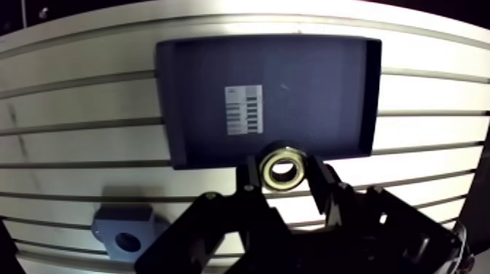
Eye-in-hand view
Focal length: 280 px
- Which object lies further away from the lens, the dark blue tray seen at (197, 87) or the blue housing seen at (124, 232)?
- the blue housing
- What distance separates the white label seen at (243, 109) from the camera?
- 0.276 metres
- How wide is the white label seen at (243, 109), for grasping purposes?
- 0.037 metres
